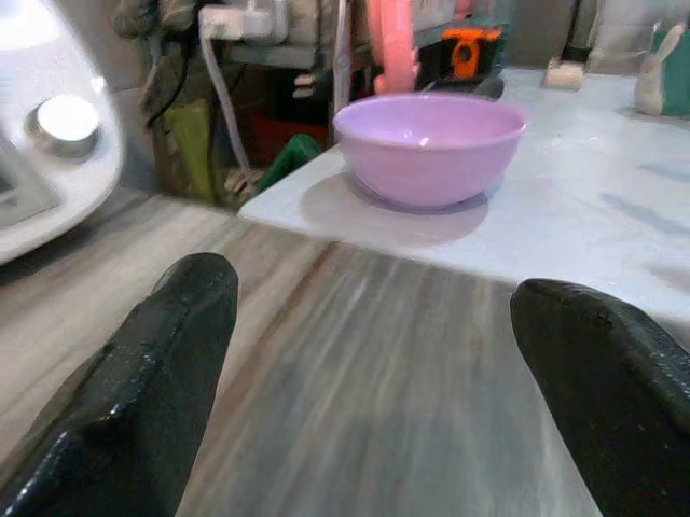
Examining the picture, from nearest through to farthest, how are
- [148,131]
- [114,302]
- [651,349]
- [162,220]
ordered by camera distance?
[651,349] → [114,302] → [162,220] → [148,131]

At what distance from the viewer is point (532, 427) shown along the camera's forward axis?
0.170 meters

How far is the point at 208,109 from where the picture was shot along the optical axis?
0.599m

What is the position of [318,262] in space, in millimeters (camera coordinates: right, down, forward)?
(-21, 5, 274)

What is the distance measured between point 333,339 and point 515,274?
12.4 cm

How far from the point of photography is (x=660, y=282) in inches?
10.06

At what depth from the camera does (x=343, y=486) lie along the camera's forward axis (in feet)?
0.495

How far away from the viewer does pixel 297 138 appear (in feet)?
1.861

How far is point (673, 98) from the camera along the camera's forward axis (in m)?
0.538

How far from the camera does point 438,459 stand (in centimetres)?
15.9

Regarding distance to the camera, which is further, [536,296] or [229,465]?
[229,465]

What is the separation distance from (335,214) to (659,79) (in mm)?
480

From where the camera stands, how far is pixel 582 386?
0.248ft

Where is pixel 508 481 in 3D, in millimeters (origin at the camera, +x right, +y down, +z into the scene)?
(55, 80, 151)

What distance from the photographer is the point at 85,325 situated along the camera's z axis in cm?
22.5

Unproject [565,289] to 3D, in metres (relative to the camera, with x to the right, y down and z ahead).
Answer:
(0.043, 0.007, 0.088)

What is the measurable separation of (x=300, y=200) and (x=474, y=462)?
0.253 meters

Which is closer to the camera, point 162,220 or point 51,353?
point 51,353

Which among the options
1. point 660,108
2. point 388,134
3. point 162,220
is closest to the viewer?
point 162,220

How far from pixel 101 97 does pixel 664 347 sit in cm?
35.7

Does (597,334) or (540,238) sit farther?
(540,238)

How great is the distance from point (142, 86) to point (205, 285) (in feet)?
2.083

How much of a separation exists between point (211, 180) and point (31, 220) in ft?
1.321
